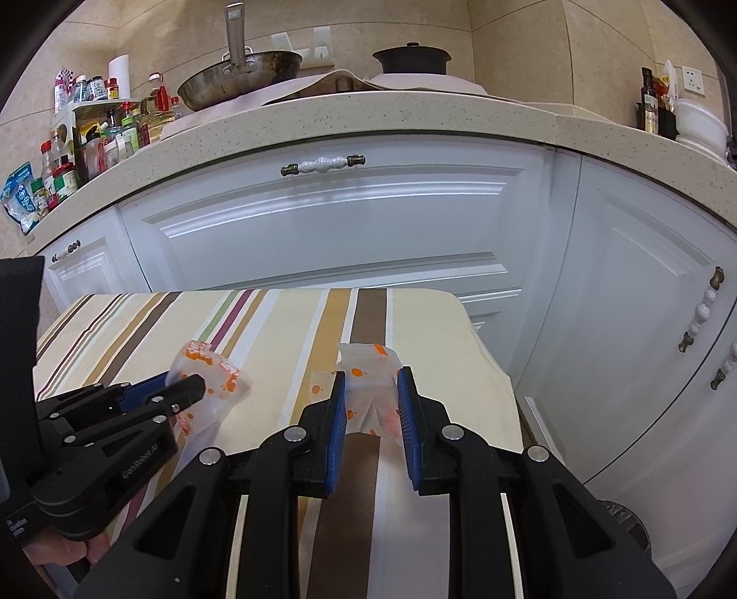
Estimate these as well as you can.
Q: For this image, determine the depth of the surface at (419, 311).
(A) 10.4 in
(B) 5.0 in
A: (A) 10.4 in
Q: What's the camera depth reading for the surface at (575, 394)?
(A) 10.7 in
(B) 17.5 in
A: (B) 17.5 in
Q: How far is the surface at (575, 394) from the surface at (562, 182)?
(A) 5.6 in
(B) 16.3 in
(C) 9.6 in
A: (B) 16.3 in
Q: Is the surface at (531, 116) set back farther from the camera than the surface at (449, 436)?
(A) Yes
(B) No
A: (A) Yes
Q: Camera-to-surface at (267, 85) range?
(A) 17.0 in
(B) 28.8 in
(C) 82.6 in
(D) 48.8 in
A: (A) 17.0 in
